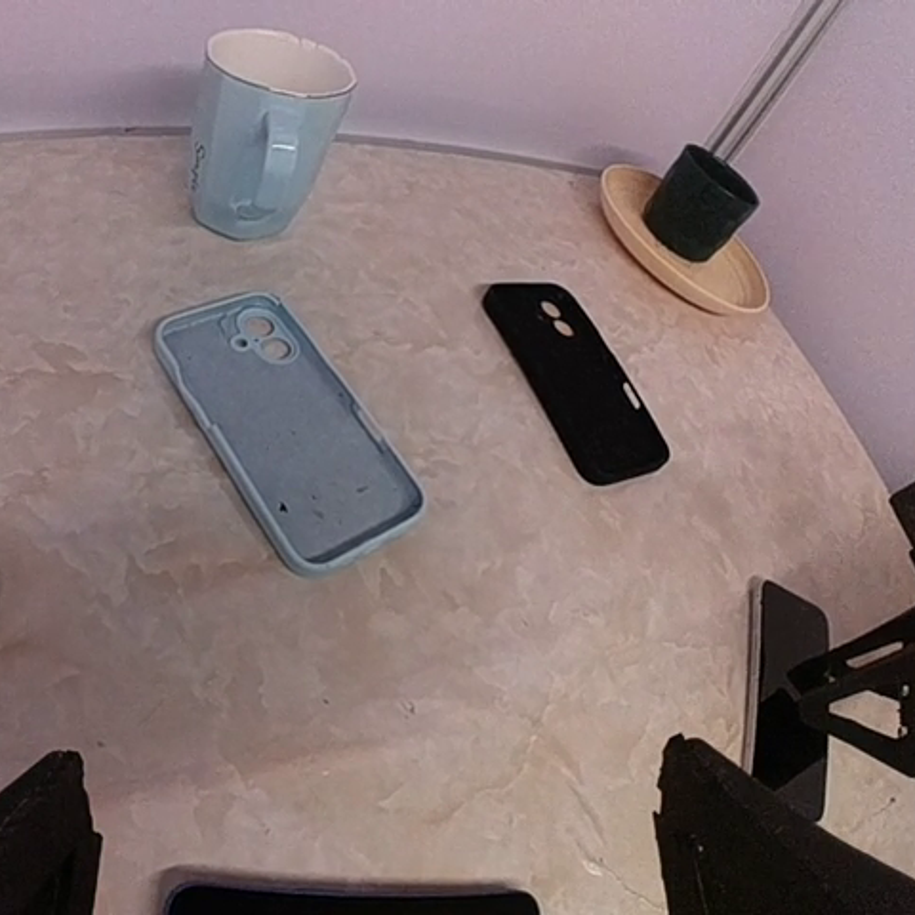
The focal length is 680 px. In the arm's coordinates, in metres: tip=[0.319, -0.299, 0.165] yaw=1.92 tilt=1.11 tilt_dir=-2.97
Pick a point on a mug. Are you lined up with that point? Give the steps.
Mug: at (239, 166)
Spot straight below the gripper: (229, 838)
Offset right in the picture ~ -0.038 m
Offset up in the picture ~ 0.304 m
Picture right, in the arm's axes = (cos(yaw), sin(yaw)) = (cos(1.92), sin(1.92)) = (-0.342, 0.940)
Picture up, in the arm's axes = (-sin(yaw), cos(yaw)) = (-0.940, -0.342)
Move = offset right * picture right + offset up * picture up = -0.038 * (-0.342, 0.940) + 0.304 * (-0.940, -0.342) = (-0.273, -0.140) m
Target = tip + move = (0.319, -0.299) + (-0.273, -0.140) = (0.046, -0.439) m
Distance to move = sqrt((-0.273)**2 + (-0.140)**2) = 0.307 m
Lined up (within 0.02 m)? 0.307 >= 0.02, so no
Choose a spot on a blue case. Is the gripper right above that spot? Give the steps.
Blue case: at (332, 494)
Spot straight below the gripper: (229, 838)
Offset right in the picture ~ 0.036 m
Offset up in the picture ~ 0.153 m
Picture right, in the arm's axes = (cos(yaw), sin(yaw)) = (cos(1.92), sin(1.92)) = (-0.342, 0.940)
Picture up, in the arm's axes = (-sin(yaw), cos(yaw)) = (-0.940, -0.342)
Move = offset right * picture right + offset up * picture up = 0.036 * (-0.342, 0.940) + 0.153 * (-0.940, -0.342) = (-0.156, -0.018) m
Target = tip + move = (0.319, -0.299) + (-0.156, -0.018) = (0.163, -0.317) m
Distance to move = sqrt((-0.156)**2 + (-0.018)**2) = 0.157 m
Lined up (within 0.02 m)? 0.157 >= 0.02, so no
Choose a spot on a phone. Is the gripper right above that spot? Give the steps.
Phone: at (595, 408)
Spot straight below the gripper: (229, 838)
Offset right in the picture ~ 0.203 m
Offset up in the picture ~ 0.244 m
Picture right, in the arm's axes = (cos(yaw), sin(yaw)) = (cos(1.92), sin(1.92)) = (-0.342, 0.940)
Picture up, in the arm's axes = (-sin(yaw), cos(yaw)) = (-0.940, -0.342)
Move = offset right * picture right + offset up * picture up = 0.203 * (-0.342, 0.940) + 0.244 * (-0.940, -0.342) = (-0.299, 0.107) m
Target = tip + move = (0.319, -0.299) + (-0.299, 0.107) = (0.020, -0.192) m
Distance to move = sqrt((-0.299)**2 + 0.107**2) = 0.318 m
Lined up (within 0.02 m)? 0.318 >= 0.02, so no
